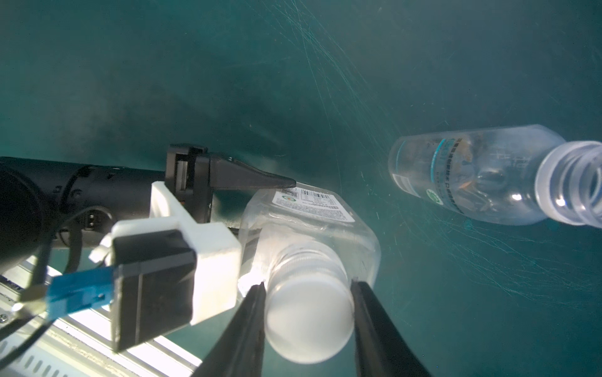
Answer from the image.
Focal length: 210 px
Imagine showing someone this image flipped left-to-right; which object would they see farther left, the rectangular bottle located at (313, 211) or the round bottle located at (472, 183)?
the round bottle
If this shot were printed on clear film and looked at from the front, would the white cap located at (309, 326) appear on the left or right of the round bottle located at (472, 183)?
left
Which of the rectangular bottle located at (313, 211) or the white cap located at (309, 326) could a straight wire from the camera reach using the shorter length?
the white cap
Starting at the camera, which would the arm touch after the shorter straight move, the rectangular bottle located at (313, 211) or the white cap located at (309, 326)?
the white cap
In a NumPy image array indexed as img[row, col] with row 0 at the top, is the row index of the white cap located at (309, 326) larger than that of the rectangular bottle located at (313, 211)?
yes
Scrolling through this picture from its lower end, which of the rectangular bottle located at (313, 211) or the white cap located at (309, 326) do you come across first?
the white cap
